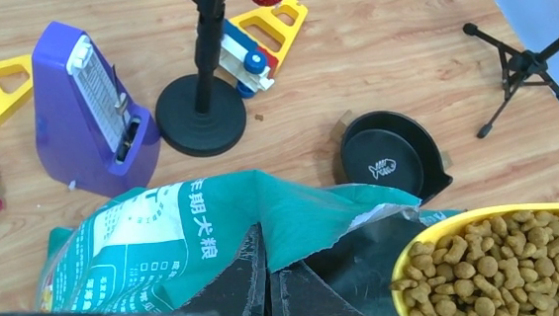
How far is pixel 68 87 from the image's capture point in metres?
0.319

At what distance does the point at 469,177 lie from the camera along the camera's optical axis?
581mm

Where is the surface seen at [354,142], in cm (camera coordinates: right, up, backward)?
(9.2, 1.8, -53.2)

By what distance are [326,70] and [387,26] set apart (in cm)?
13.9

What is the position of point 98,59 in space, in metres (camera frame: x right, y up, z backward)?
(-0.146, 0.079, -0.346)

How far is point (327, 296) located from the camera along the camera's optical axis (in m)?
0.086

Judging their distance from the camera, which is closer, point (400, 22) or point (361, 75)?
point (361, 75)

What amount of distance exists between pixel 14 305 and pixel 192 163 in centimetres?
23.3

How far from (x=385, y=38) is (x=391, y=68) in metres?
0.055

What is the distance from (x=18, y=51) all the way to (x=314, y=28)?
0.387 metres

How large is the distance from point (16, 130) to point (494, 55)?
0.681 m

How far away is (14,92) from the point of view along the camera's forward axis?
491 mm

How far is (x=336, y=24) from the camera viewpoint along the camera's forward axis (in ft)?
2.109

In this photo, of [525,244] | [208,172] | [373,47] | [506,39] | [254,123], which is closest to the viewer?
[525,244]

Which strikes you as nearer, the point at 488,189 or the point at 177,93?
the point at 177,93

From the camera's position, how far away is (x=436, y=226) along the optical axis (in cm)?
16.0

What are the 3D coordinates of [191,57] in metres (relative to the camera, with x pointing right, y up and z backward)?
(-0.115, 0.130, -0.565)

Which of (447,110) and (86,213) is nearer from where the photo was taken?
(86,213)

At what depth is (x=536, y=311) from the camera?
15.5 cm

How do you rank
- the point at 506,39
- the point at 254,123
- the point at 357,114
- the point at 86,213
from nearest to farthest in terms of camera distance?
the point at 86,213, the point at 254,123, the point at 357,114, the point at 506,39

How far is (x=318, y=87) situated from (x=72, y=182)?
32.8 centimetres

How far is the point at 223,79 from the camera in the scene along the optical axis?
54.2cm

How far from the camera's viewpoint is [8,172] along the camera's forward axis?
455mm
